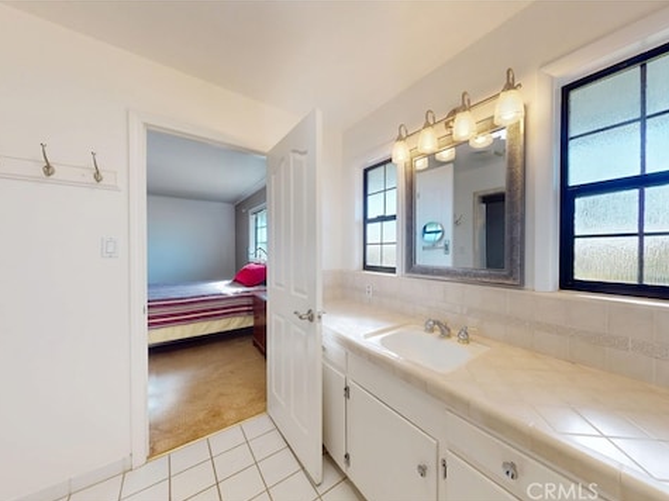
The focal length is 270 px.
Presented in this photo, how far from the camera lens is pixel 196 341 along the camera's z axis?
12.0ft

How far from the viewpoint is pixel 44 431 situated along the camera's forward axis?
146cm

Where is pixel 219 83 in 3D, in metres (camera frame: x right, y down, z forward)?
(-0.74, -1.10, 1.86)

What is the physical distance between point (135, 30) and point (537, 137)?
204 centimetres

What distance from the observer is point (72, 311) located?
150 centimetres

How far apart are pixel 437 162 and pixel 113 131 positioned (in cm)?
185

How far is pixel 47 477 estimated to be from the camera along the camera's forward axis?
4.77ft

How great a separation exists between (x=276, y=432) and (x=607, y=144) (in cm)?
238

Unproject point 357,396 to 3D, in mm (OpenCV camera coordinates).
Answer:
(125, 694, 1277)

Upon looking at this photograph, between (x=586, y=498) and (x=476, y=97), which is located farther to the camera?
(x=476, y=97)

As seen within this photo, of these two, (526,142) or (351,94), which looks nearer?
(526,142)

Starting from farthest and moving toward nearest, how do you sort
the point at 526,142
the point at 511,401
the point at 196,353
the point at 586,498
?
the point at 196,353 → the point at 526,142 → the point at 511,401 → the point at 586,498

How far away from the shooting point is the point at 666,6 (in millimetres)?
813

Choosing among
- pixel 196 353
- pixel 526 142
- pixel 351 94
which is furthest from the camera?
pixel 196 353

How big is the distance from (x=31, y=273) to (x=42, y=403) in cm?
64

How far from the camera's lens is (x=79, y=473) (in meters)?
1.51

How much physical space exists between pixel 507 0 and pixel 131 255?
2264mm

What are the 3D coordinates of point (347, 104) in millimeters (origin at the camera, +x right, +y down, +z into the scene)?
(127, -1128, 2088)

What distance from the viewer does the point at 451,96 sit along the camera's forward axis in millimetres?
1539

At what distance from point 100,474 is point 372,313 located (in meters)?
1.72

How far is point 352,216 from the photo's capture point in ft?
7.93

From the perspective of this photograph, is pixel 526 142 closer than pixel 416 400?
No

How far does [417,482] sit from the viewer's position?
3.17 feet
